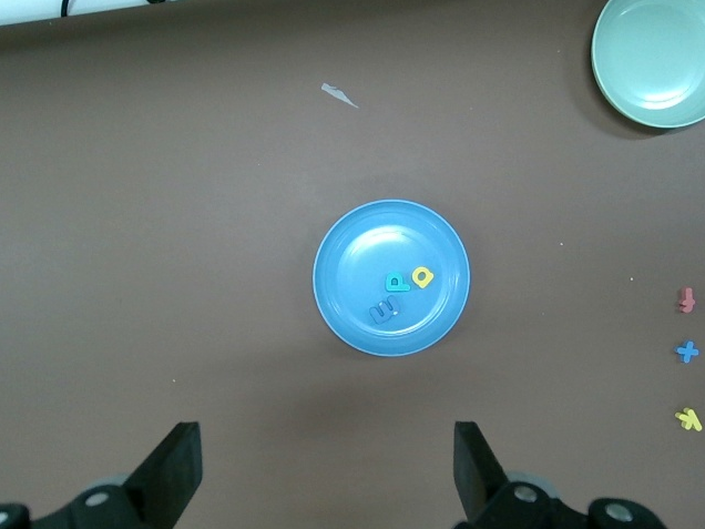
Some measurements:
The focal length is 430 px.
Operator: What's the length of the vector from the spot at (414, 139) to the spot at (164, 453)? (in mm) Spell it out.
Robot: five hundred four millimetres
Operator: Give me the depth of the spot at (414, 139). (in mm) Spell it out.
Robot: five hundred fifty-nine millimetres
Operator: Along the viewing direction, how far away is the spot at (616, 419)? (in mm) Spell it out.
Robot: five hundred seventy-four millimetres
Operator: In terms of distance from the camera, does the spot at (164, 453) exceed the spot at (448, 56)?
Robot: no
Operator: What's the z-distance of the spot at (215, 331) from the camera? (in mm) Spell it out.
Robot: five hundred fifty-nine millimetres
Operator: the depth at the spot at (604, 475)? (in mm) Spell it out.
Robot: five hundred seventy-five millimetres
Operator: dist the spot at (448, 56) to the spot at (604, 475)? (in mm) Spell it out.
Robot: six hundred one millimetres
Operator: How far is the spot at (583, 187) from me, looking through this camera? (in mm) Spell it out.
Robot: five hundred sixty-five millimetres
